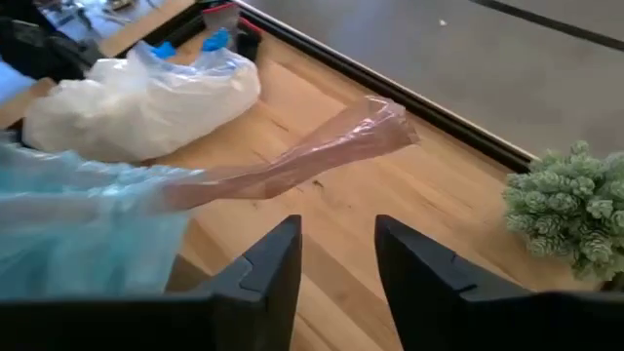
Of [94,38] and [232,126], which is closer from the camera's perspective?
[232,126]

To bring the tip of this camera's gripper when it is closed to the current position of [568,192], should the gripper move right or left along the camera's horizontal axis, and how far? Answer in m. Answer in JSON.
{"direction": "right", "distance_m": 0.249}

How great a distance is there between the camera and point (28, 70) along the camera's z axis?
0.537m

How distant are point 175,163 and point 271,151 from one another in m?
0.169

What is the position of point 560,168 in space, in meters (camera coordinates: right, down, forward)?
(0.266, -0.008, 0.334)

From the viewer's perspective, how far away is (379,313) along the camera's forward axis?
0.395m

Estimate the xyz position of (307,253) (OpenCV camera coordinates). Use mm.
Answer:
(-6, 110, 443)

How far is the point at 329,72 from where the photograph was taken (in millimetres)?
607

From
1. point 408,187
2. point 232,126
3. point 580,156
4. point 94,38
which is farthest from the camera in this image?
point 94,38

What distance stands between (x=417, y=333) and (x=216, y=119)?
1.707 feet

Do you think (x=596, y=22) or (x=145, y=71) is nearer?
(x=145, y=71)

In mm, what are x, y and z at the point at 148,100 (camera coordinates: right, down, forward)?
(-265, -121, 510)

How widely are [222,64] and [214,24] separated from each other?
22.7cm

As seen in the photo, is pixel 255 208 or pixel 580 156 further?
pixel 255 208

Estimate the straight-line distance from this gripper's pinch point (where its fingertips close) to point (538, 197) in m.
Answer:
0.315

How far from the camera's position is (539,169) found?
366 millimetres

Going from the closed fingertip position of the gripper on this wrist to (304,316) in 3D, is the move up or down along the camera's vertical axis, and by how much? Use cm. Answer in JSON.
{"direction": "down", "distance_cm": 16.3}

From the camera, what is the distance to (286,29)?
2.205 feet

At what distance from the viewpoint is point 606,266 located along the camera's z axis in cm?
30.1

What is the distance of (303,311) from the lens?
407 millimetres

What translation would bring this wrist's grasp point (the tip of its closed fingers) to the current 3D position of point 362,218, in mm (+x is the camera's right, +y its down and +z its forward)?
(63, 44, 349)

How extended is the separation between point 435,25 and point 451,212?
170.6 centimetres

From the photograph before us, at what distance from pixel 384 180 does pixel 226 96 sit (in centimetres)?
29.1

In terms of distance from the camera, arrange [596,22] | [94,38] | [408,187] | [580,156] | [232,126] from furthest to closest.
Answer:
1. [596,22]
2. [94,38]
3. [232,126]
4. [408,187]
5. [580,156]

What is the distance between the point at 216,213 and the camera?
0.490 m

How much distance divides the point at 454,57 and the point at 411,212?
1.519m

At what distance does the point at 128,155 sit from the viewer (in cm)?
53.9
